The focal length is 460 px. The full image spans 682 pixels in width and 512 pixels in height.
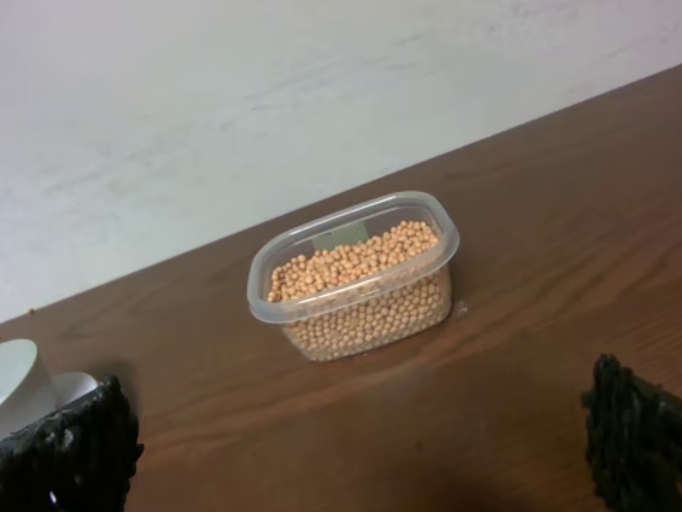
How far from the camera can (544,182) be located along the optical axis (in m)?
0.474

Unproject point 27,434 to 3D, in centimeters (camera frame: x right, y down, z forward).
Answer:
(-5.1, 2.9, 7.6)

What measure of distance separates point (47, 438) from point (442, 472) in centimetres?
22.7

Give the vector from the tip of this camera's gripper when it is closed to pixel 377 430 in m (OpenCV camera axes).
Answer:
(0.022, 0.076, 0.198)

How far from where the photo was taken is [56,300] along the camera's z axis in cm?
64.3

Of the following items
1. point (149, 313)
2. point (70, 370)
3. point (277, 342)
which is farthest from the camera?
point (149, 313)

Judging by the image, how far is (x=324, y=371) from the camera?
35.3 cm

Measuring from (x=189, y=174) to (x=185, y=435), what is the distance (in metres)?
0.344

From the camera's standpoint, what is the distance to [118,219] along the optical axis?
600 mm

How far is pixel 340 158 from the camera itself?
23.76 inches

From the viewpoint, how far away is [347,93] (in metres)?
0.567

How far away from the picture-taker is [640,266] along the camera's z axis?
331 millimetres

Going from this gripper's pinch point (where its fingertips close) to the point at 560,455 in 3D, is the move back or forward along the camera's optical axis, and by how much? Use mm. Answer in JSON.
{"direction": "forward", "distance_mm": 145}

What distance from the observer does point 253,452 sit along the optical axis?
12.30 inches

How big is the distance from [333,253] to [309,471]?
0.567 ft

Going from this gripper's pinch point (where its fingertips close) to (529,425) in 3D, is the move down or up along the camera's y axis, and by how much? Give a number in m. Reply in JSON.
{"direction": "down", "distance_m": 0.062}

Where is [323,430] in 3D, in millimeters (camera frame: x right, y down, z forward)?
(-12, 116, 308)

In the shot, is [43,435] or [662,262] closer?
[43,435]

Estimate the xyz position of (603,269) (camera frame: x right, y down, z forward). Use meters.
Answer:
(0.197, 0.010, 0.341)

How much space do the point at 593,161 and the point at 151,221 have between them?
0.533 metres

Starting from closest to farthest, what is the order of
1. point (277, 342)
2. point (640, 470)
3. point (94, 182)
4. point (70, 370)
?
point (640, 470) → point (277, 342) → point (70, 370) → point (94, 182)

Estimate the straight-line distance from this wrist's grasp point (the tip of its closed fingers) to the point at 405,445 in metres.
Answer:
0.202

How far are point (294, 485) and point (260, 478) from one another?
26 millimetres

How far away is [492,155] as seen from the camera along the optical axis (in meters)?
0.567

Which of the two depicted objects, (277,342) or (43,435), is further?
(277,342)

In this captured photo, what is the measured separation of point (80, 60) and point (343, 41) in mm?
294

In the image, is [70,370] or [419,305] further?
[70,370]
